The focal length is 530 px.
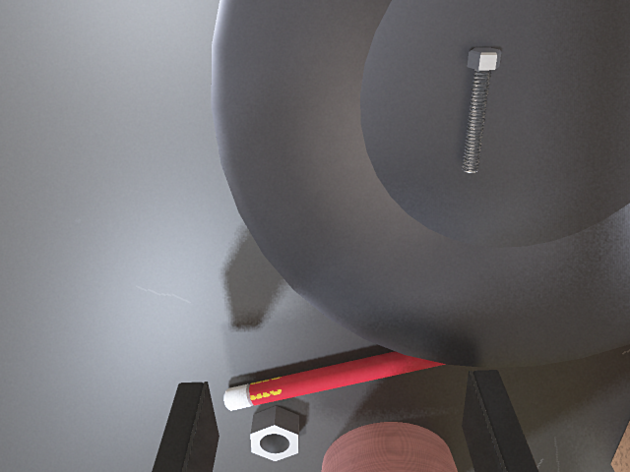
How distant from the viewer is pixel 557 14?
11.5 centimetres

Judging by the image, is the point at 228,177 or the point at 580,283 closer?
the point at 228,177

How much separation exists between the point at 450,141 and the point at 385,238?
0.030 m

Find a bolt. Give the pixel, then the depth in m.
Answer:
(478, 102), 0.120 m

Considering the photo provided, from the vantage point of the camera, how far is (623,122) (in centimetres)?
12.6

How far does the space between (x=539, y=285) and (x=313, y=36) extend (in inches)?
3.53

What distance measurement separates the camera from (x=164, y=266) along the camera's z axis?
0.508ft

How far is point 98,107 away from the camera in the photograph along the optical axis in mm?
131

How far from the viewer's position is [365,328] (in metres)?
0.144

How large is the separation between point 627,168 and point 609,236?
0.019m

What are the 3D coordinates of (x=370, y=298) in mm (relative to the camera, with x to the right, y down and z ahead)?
(15, 17, 142)

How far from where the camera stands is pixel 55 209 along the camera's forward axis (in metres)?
0.146

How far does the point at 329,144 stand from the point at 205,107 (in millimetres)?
32

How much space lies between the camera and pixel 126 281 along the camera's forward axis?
0.518 feet

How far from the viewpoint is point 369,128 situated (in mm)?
128

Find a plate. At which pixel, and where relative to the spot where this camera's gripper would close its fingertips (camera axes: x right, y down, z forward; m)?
(551, 197), offset (0.055, -0.057, -0.010)

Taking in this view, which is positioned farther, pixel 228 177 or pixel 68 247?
pixel 68 247

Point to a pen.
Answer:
(324, 379)

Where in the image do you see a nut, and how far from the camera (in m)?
[275,442], 0.187 m

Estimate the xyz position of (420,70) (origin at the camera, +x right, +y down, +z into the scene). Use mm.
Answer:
(24, -38, 121)

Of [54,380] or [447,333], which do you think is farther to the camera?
[54,380]
